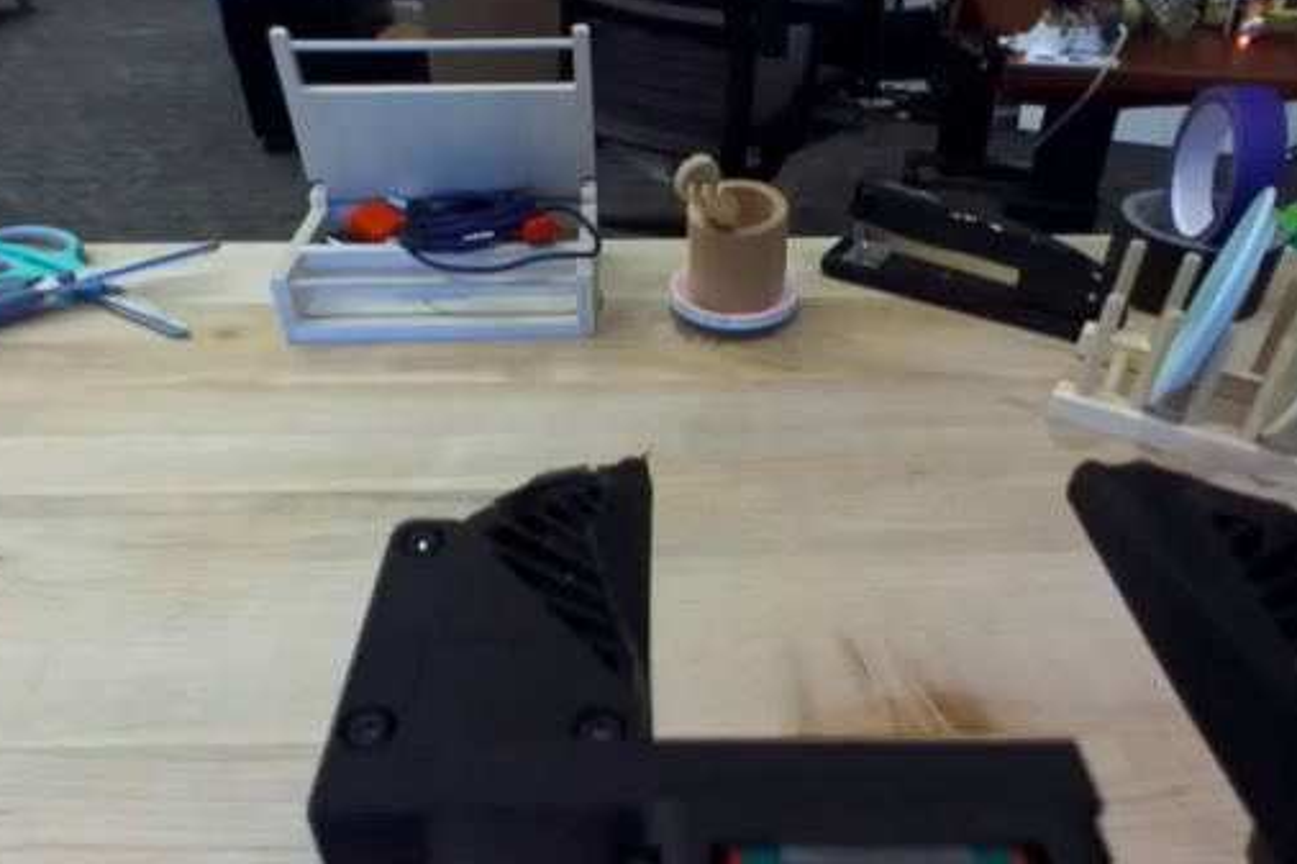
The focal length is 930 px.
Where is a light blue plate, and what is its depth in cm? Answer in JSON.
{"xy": [1226, 285], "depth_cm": 40.8}
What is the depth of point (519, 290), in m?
0.571
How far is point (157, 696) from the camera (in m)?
0.355
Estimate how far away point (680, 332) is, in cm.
56.7
